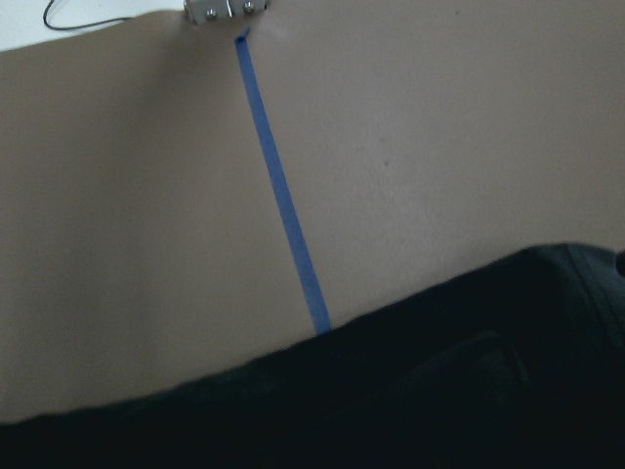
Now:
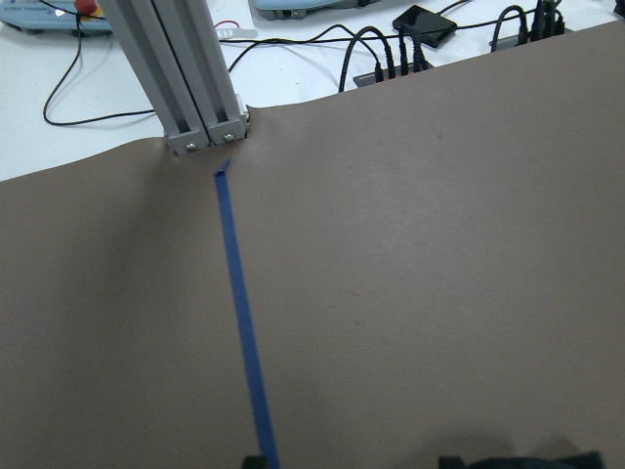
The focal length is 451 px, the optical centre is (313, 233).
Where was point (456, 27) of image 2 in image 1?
out of view
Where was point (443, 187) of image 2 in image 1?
[462, 53]
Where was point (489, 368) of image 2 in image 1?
[512, 198]
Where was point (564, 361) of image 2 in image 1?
[583, 191]
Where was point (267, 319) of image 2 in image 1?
[293, 160]
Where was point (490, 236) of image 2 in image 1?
[509, 93]
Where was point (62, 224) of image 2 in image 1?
[79, 83]
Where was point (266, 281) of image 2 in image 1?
[291, 130]
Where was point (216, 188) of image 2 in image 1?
[237, 52]
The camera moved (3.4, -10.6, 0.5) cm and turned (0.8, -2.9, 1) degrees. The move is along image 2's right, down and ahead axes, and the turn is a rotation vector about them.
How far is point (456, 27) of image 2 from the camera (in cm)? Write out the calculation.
Same point in image 1: out of view, so can't triangulate
Depth by eye: about 59.0 cm
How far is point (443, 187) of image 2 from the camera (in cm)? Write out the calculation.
Same point in image 1: (462, 53)
Lens distortion: small
Without the rotation = (462, 53) rotated by (-0.8, 2.9, -1) degrees = (484, 54)
Parallax in y = 54 - 187 = -133 px
Pixels from centre = 54 - 233 = -179 px
Depth = (focal length * move down - pixels from centre * move ahead) / parallax = (451 * (-10.6) - (-179) * 0.5) / (-133) = (-4780.6 - (-89.5)) / (-133) = -4691.1 / (-133) = 35.3 cm
